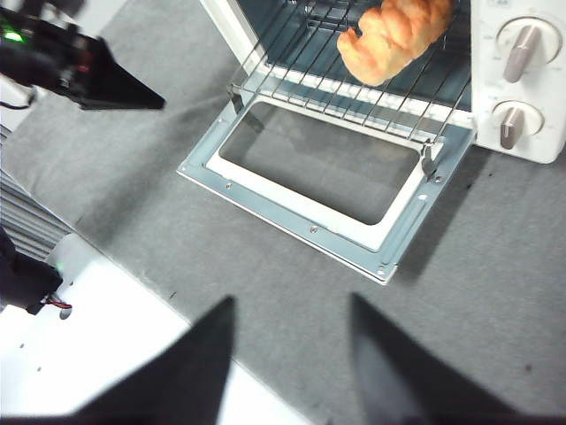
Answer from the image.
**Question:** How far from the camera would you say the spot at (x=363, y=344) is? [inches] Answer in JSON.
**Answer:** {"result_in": 3.7}

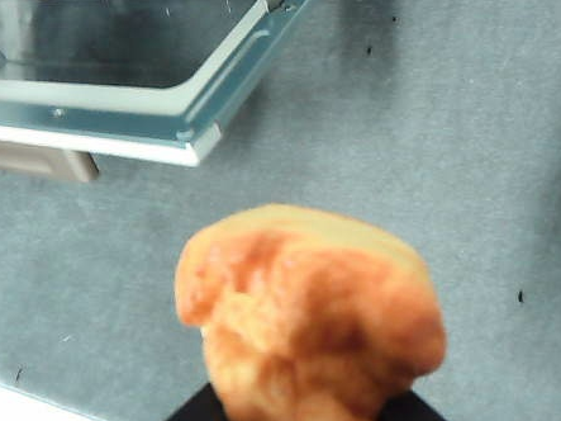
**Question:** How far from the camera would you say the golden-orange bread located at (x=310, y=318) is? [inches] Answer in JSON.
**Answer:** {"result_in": 3.4}

